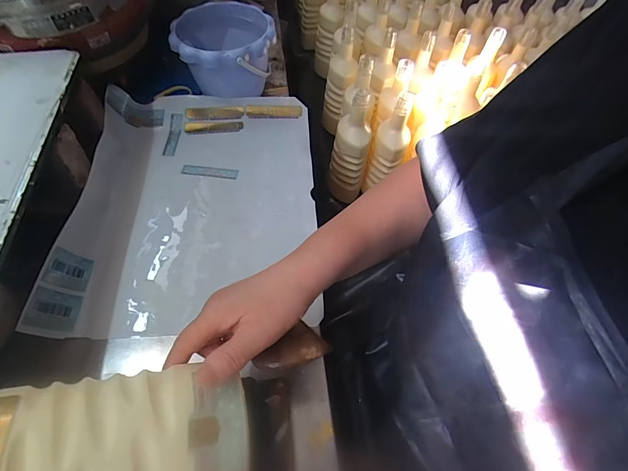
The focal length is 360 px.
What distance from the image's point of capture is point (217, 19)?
58.8cm

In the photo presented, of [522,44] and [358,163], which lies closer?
[358,163]

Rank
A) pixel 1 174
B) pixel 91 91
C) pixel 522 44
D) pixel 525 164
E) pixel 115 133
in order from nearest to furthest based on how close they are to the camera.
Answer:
pixel 525 164, pixel 1 174, pixel 91 91, pixel 115 133, pixel 522 44

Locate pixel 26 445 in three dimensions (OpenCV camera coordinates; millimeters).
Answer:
(-170, 124, 214)

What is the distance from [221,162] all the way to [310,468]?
409 mm

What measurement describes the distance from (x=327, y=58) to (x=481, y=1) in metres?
0.412

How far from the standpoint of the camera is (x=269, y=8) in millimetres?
800

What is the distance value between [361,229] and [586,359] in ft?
0.594

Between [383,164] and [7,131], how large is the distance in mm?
573

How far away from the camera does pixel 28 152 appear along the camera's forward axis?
0.368 m

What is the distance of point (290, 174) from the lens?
532 millimetres

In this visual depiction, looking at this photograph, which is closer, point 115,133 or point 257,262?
point 257,262

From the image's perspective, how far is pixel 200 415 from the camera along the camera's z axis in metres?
0.250

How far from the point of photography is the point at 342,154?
706mm

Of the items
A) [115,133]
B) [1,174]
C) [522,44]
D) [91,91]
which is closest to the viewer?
[1,174]

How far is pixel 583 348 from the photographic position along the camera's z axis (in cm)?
19.8

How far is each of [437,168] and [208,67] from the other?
0.358 meters

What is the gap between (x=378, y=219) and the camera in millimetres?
337

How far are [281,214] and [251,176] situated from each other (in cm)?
8.7

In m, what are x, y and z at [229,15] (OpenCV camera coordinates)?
(-0.136, -0.354, 0.577)

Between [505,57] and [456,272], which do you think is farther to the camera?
[505,57]

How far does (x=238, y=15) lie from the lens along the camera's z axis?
0.577 m

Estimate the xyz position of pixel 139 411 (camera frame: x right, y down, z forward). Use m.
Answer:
(-0.116, 0.117, 0.239)
